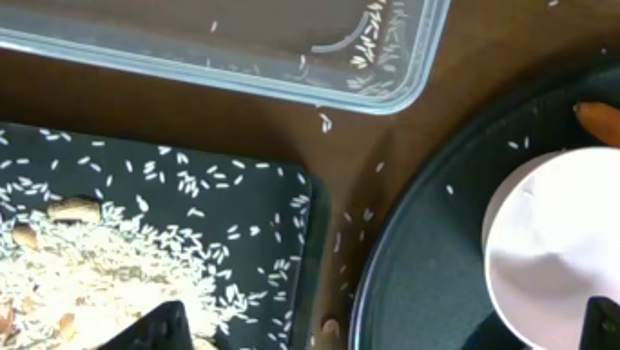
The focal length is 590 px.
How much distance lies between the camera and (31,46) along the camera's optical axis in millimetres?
240

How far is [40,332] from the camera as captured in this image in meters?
0.365

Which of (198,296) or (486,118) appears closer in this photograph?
(486,118)

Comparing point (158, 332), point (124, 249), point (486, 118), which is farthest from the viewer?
point (124, 249)

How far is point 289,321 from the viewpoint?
0.367 m

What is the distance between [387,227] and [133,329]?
0.844 ft

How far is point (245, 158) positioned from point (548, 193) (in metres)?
0.178

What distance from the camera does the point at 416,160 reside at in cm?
34.7

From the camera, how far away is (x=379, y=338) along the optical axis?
14.55 inches

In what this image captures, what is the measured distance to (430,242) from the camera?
0.355 m

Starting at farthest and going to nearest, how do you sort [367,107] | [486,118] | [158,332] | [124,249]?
1. [124,249]
2. [486,118]
3. [367,107]
4. [158,332]

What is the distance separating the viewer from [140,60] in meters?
0.246

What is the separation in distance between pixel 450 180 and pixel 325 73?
9.7 cm

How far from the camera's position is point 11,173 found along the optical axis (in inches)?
13.67

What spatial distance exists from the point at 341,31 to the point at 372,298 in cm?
15.7

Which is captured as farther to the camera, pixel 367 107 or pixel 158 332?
pixel 367 107

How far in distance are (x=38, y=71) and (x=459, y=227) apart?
25.4cm

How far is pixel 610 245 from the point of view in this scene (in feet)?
1.115

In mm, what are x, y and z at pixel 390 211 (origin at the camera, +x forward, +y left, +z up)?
(334, -46, -20)

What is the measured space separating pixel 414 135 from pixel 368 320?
0.374 feet

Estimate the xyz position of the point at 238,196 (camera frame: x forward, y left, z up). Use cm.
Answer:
(35.0, 4.0, -1.2)

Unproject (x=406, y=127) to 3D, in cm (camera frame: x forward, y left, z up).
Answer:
(34.3, -5.8, 2.8)
